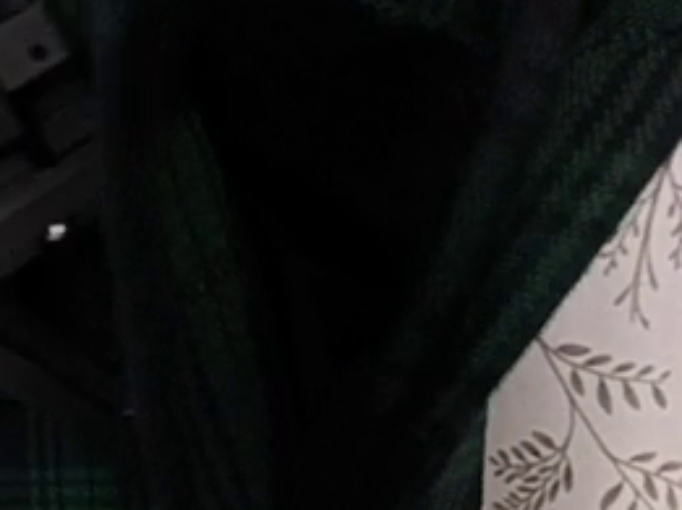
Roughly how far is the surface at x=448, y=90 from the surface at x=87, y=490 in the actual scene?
Approx. 6.4 inches.

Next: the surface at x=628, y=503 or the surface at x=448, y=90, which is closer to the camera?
The surface at x=448, y=90.

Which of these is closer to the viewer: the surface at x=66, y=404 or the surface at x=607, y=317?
The surface at x=66, y=404.

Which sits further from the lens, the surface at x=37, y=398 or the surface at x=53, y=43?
The surface at x=37, y=398.

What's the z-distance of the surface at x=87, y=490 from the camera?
Approx. 9.3 inches.

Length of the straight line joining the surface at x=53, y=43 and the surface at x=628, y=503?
Approx. 6.7 inches.

